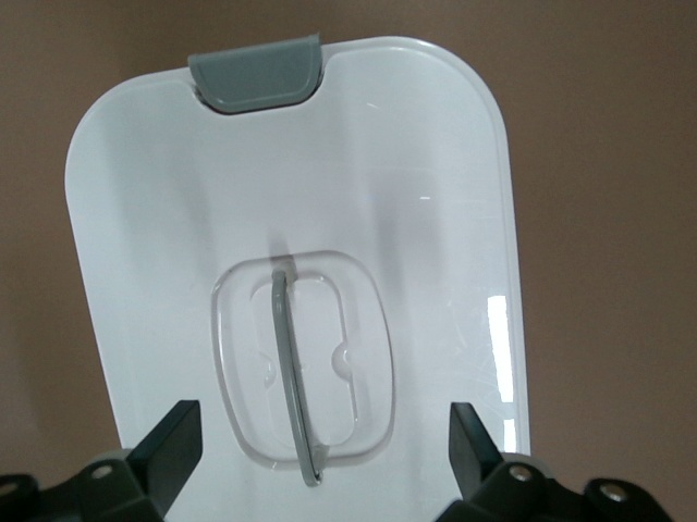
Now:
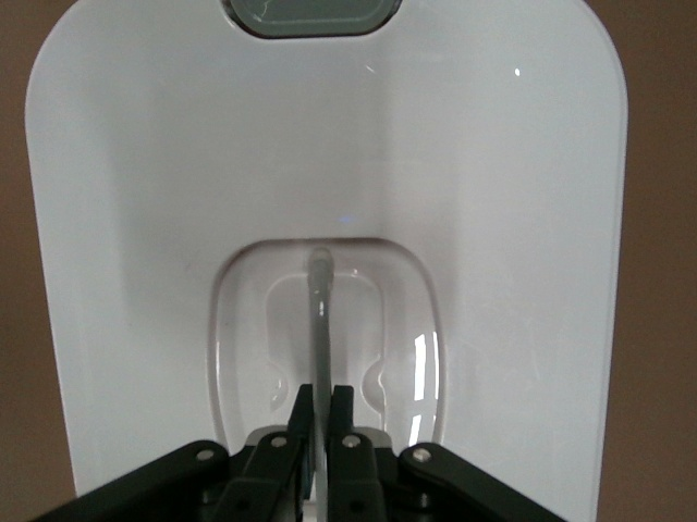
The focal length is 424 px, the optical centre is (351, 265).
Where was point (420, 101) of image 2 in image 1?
[344, 147]
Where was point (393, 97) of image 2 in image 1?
[324, 146]
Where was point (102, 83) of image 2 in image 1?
[117, 156]
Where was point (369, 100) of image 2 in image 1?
[307, 150]
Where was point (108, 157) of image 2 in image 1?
[126, 208]
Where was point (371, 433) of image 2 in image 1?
moved
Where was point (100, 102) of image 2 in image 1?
[117, 170]
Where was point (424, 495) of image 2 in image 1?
on the gripper
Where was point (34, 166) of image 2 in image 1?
[74, 220]
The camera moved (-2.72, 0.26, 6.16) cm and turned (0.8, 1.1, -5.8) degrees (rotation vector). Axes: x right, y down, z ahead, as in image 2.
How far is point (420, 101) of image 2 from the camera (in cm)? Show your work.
Match in image 1: (344, 147)
Lens distortion: small
With the camera's turn undone = (344, 147) rotated by (-0.8, -1.1, 5.8) degrees = (348, 153)
Shift in x = 348 - 420 = -72 px
Pixels from centre = 348 - 351 = -3 px
Depth = (focal length * move right - pixels from centre * move ahead) / shift = (424 * (-2.72) - (-3) * 6.16) / (-72) = (-1153.28 - (-18.48)) / (-72) = -1134.8 / (-72) = 15.8 cm
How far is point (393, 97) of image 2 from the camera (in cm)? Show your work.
Match in image 1: (324, 146)
Lens distortion: small
With the camera's turn undone = (324, 146) rotated by (-0.8, -1.1, 5.8) degrees = (328, 150)
Shift in x = 328 - 393 = -65 px
Pixels from centre = 328 - 351 = -23 px
Depth = (focal length * move right - pixels from centre * move ahead) / shift = (424 * (-2.72) - (-23) * 6.16) / (-65) = (-1153.28 - (-141.68)) / (-65) = -1011.6 / (-65) = 15.6 cm
